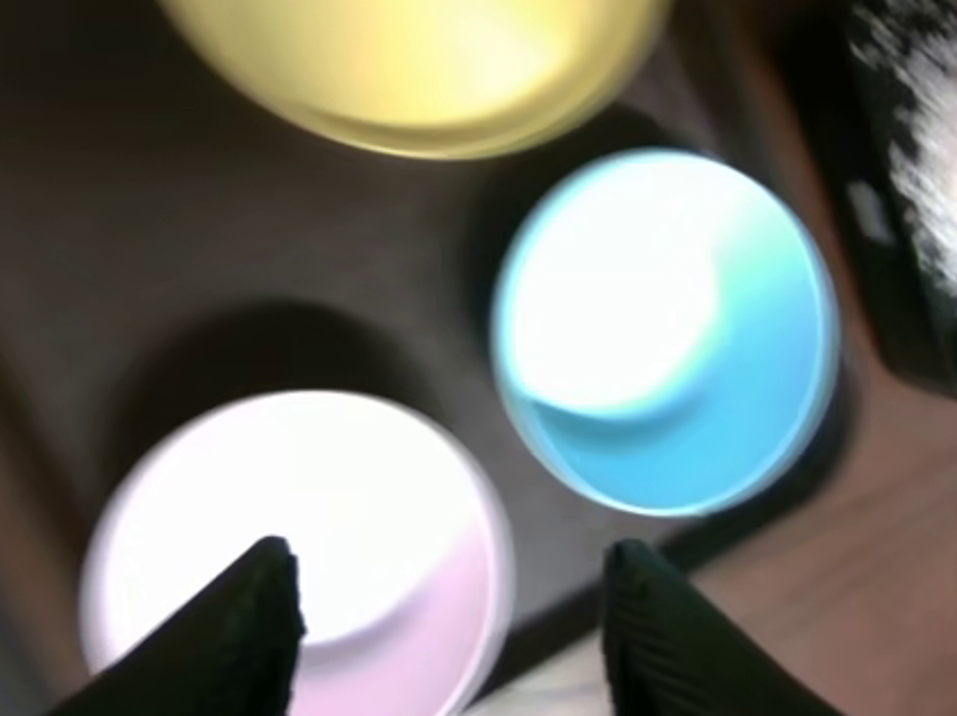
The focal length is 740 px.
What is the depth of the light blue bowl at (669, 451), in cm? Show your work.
Real size: about 12.2 cm
Edge pixels: (508, 257), (821, 414)
Apparent size = sqrt((821 - 508)^2 + (414 - 257)^2) = 350 px
Depth = focal length * real size / apparent size = 740 * 12.2 / 350 = 25.8 cm
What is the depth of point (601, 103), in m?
0.28
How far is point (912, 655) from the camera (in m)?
0.33
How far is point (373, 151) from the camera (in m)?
0.27
